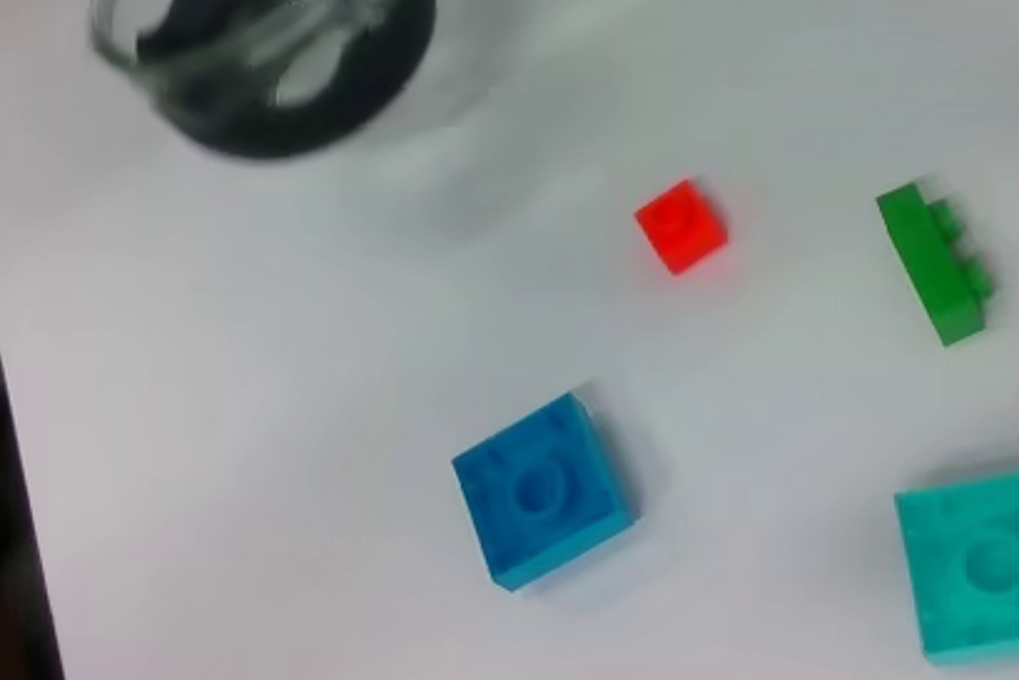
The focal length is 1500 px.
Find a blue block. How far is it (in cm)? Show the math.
Position in the image: (544, 494)
Endpoints: (476, 526), (606, 457)
Span in pixels = √((606 - 476)² + (526 - 457)²) = 147 px
Real span ≈ 3.2 cm
Depth = focal length × real span / span in pixels = 1500 × 3.2 / 147 = 32.7 cm
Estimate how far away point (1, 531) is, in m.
1.347
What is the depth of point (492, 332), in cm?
36.7
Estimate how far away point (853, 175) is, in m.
0.349
